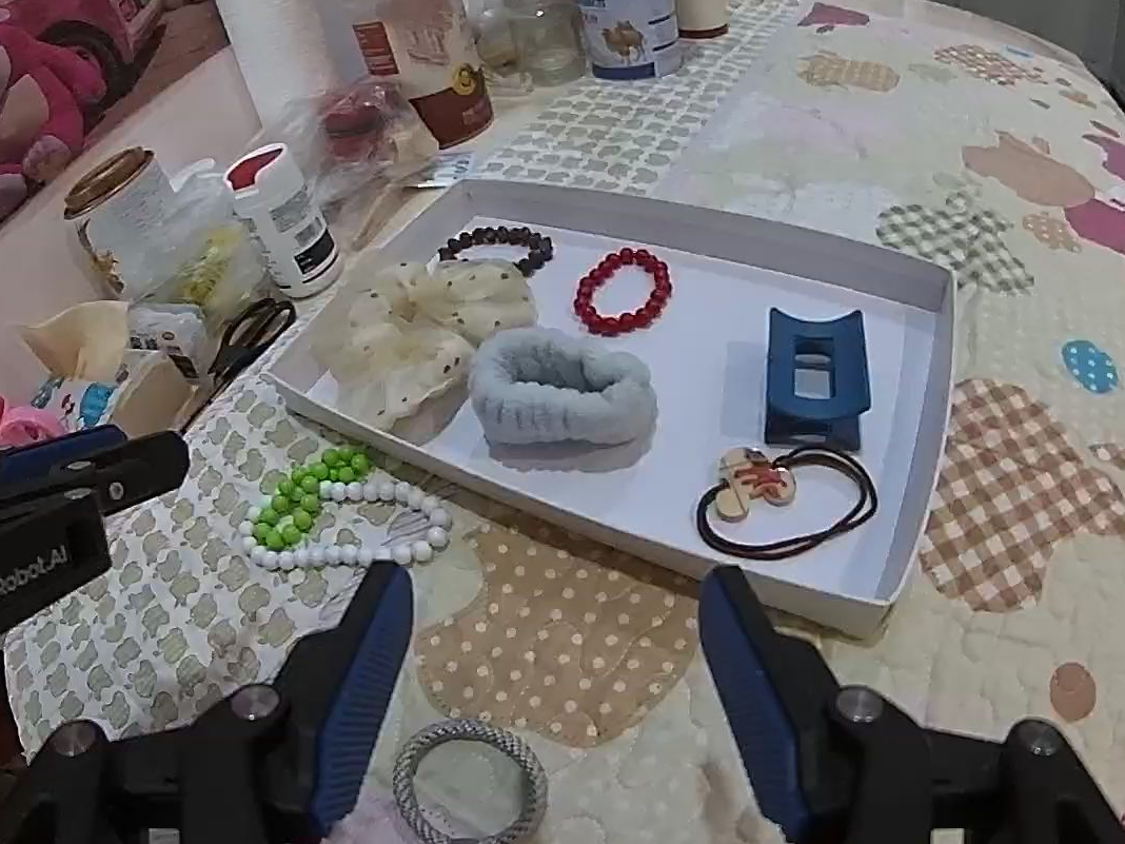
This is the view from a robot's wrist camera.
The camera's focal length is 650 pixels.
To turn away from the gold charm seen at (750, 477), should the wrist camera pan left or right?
left
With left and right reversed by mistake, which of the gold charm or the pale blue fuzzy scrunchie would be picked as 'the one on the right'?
the pale blue fuzzy scrunchie
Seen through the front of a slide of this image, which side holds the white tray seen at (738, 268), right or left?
right
